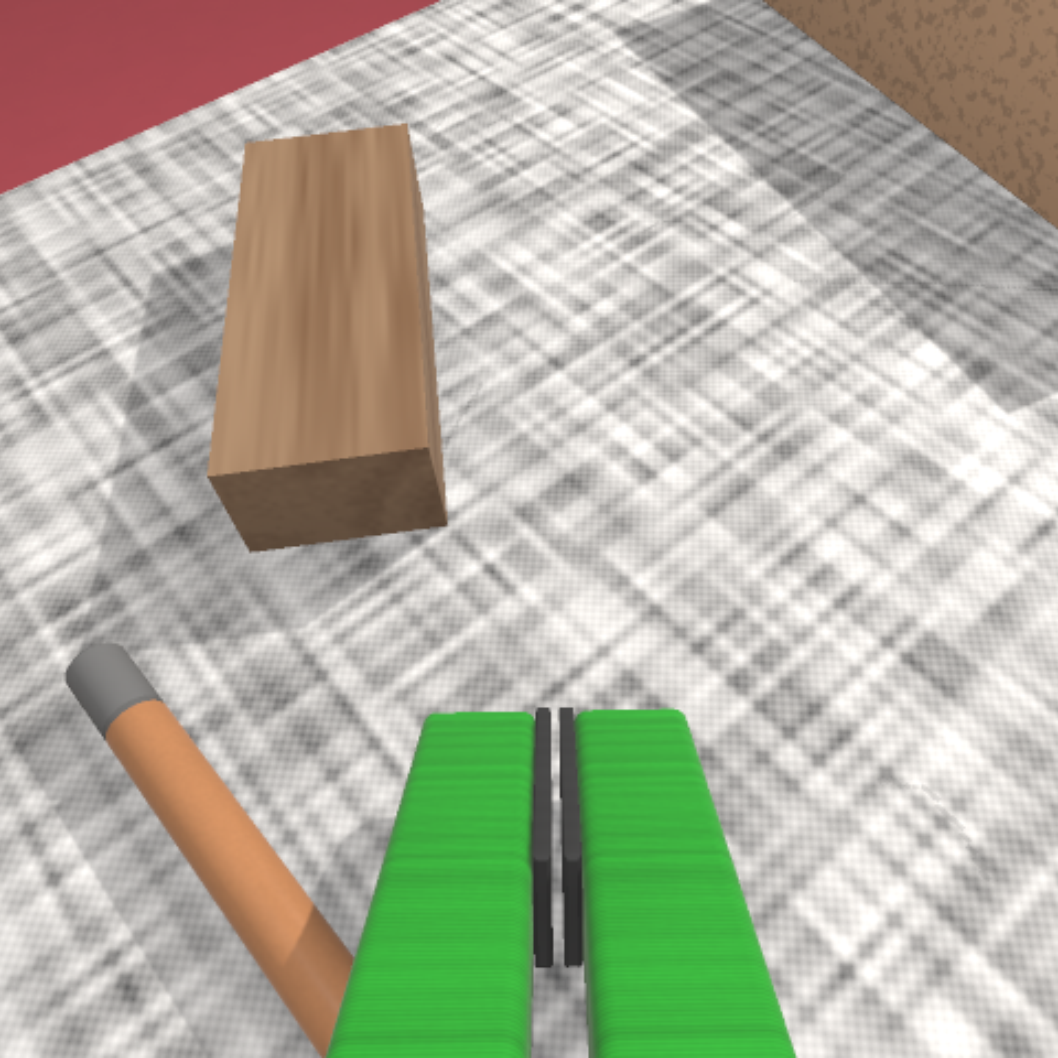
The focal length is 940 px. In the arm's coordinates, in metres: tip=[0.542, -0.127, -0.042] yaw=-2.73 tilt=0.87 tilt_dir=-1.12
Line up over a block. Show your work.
Block: pixel (329, 347)
Where the gripper would land if lowered vertically: (557, 766)
Error right in the image ~ -0.034 m
Error up in the image ~ 0.060 m
Image right, in the arm's axes = (cos(yaw), sin(yaw)) = (cos(-2.73), sin(-2.73)) = (-0.916, -0.400)
Image up, in the arm's axes = (-sin(yaw), cos(yaw)) = (0.400, -0.916)
Move = error right * image right + error up * image up = -0.034 * (-0.916, -0.400) + 0.060 * (0.400, -0.916) = (0.055, -0.041) m
Goal = tip + move = (0.542, -0.127) + (0.055, -0.041) = (0.597, -0.168) m
Distance to move = sqrt(0.055**2 + (-0.041)**2) = 0.069 m
Already lined up (within 0.02 m)? 0.069 >= 0.02, so no
